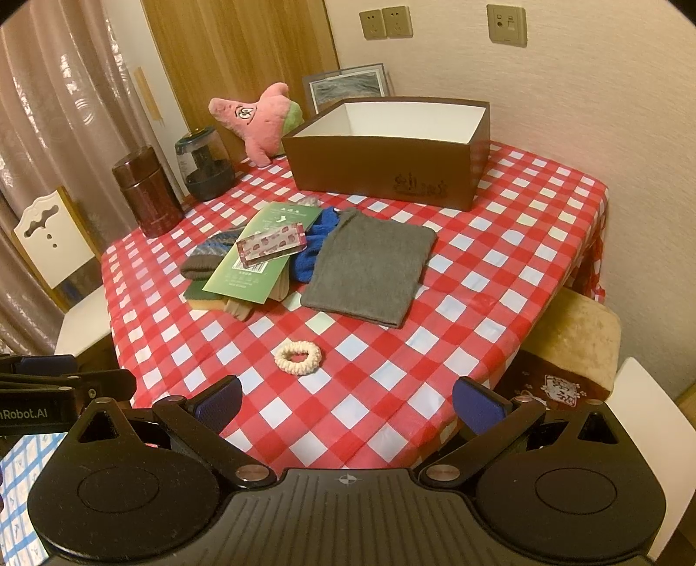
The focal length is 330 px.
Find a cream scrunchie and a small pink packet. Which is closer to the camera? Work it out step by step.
Cream scrunchie: at (298, 368), depth ≈ 33.7 cm
Small pink packet: at (283, 240), depth ≈ 41.0 cm
Depths: 33.7 < 41.0
Answer: cream scrunchie
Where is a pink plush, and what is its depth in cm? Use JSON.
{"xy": [259, 124], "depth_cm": 67.9}
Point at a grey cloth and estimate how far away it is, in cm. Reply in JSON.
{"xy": [370, 262], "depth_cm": 41.6}
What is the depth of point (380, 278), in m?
0.399
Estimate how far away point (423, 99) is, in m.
0.577
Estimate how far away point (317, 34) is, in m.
0.719
